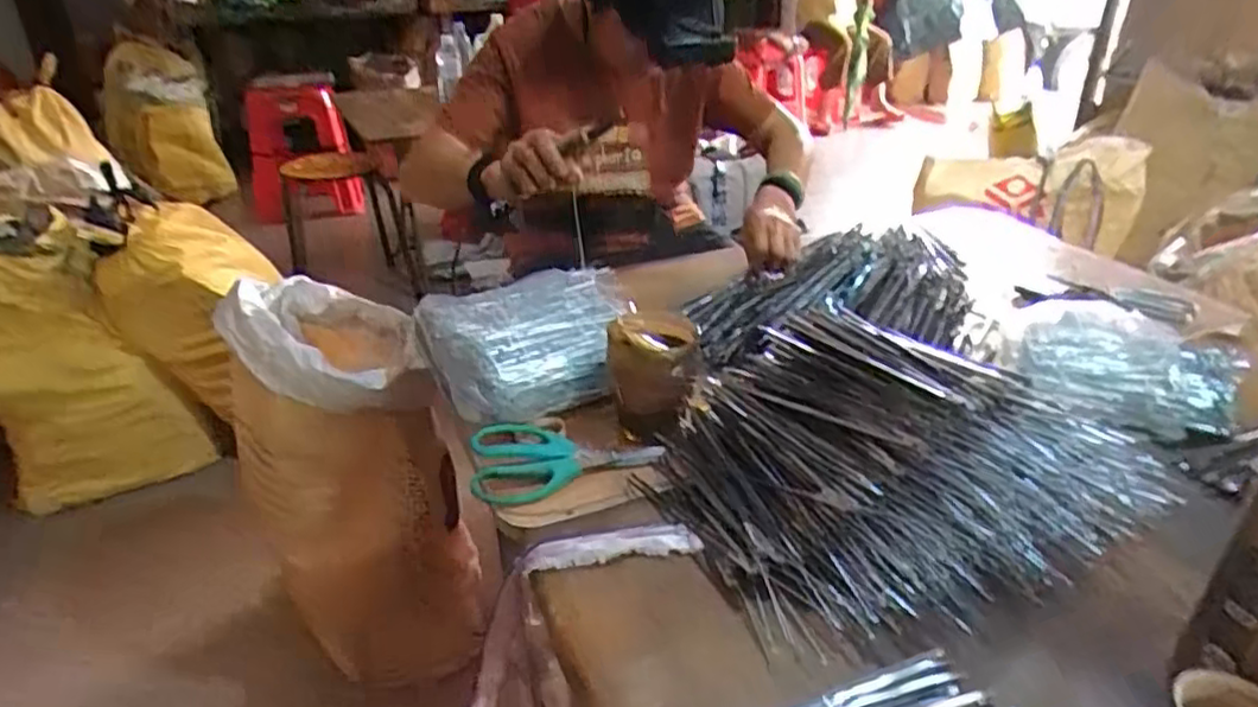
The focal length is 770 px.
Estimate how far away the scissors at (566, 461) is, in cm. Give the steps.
Edge pixels: (472, 452), (664, 452)
Actual size across the view ~ 16.9 cm
Size in the image = 664 - 472 = 192 px
Depth = focal length * actual size / size in the image = 770 * 16.9 / 192 = 67.8 cm
